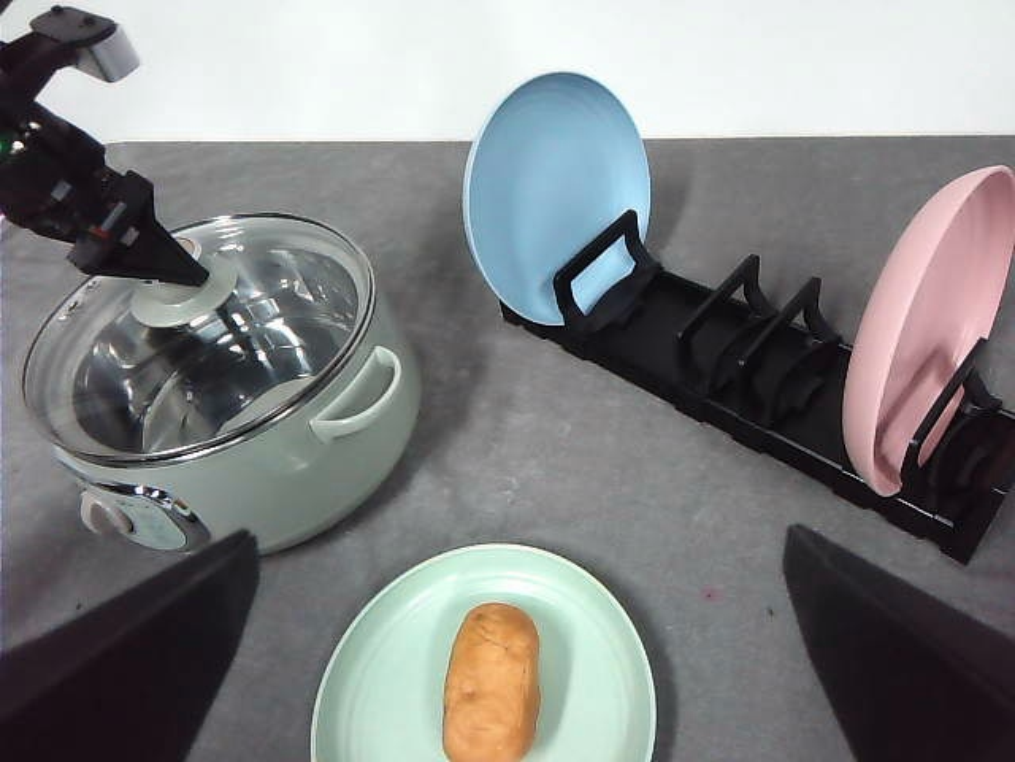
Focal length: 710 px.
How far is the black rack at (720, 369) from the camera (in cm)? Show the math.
Actual size ≈ 13.0 cm
Opposite edges: (733, 437), (817, 279)
Size in the image = √((817 - 733)² + (437 - 279)²) = 179 px
Depth = focal length × actual size / size in the image = 710 × 13.0 / 179 = 51.6 cm
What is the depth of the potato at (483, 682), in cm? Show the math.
Actual size ≈ 5.1 cm
Opposite edges: (446, 682), (538, 682)
Size in the image = 538 - 446 = 92 px
Depth = focal length × actual size / size in the image = 710 × 5.1 / 92 = 39.4 cm
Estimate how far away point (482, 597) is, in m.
0.473
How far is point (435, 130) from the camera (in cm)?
89.0
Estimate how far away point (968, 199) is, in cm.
38.2
